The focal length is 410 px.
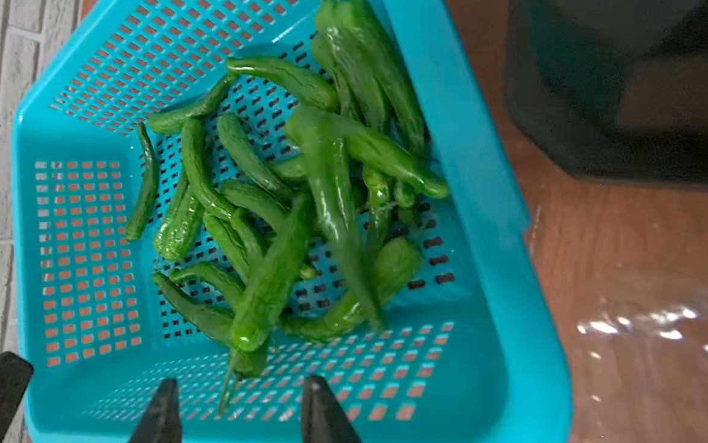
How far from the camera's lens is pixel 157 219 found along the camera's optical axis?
34.6 centimetres

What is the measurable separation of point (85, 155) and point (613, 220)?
391mm

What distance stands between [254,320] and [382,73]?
14.6 cm

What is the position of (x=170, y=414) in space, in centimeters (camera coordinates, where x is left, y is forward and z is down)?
(3.7, 7.9, 3.6)

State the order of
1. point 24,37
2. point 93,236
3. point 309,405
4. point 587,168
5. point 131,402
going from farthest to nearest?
point 24,37, point 93,236, point 131,402, point 587,168, point 309,405

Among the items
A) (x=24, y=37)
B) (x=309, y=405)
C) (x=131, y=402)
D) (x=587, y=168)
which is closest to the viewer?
(x=309, y=405)

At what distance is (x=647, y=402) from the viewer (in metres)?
0.208

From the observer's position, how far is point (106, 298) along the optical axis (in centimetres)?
33.0

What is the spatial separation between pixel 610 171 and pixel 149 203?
0.322 meters

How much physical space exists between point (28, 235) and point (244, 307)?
0.722 ft

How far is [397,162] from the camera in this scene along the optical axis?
215 millimetres

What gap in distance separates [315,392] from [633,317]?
16.7cm

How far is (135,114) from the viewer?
33.4cm

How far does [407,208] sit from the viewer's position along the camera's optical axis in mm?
234

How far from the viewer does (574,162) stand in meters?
0.210

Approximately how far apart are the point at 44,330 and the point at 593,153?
1.234ft

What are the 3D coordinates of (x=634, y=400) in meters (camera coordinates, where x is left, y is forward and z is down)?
(-0.109, 0.210, 0.066)

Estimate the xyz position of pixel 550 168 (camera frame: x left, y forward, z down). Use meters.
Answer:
(-0.087, 0.217, -0.025)

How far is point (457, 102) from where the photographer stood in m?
0.134

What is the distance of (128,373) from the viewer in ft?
1.040

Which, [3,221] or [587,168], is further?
[3,221]

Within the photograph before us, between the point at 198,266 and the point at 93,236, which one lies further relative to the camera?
the point at 93,236
